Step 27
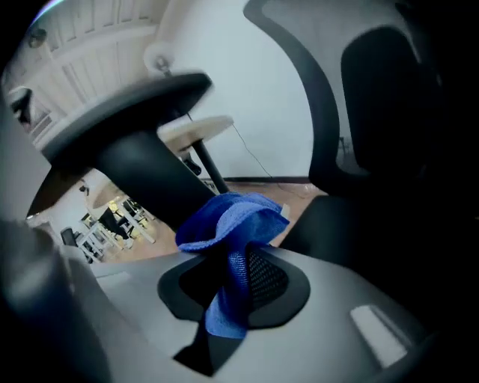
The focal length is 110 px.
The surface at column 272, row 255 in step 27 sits 7.4cm from the camera.
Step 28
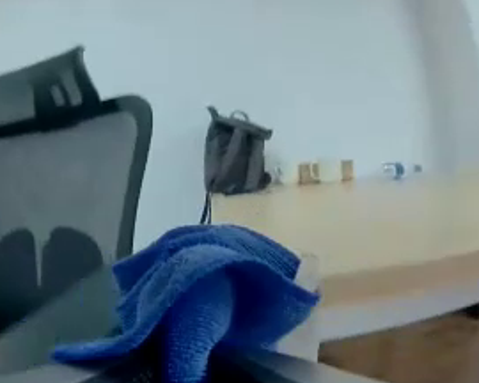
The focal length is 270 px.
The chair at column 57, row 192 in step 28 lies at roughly 45.4cm from the camera.
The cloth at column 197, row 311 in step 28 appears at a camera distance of 9.0cm.
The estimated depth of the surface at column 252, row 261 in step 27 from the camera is 8.9cm.
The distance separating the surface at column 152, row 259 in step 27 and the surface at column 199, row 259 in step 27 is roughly 3.3cm.
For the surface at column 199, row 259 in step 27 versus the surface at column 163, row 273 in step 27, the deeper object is the surface at column 199, row 259 in step 27.
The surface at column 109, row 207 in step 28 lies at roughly 45.8cm from the camera.
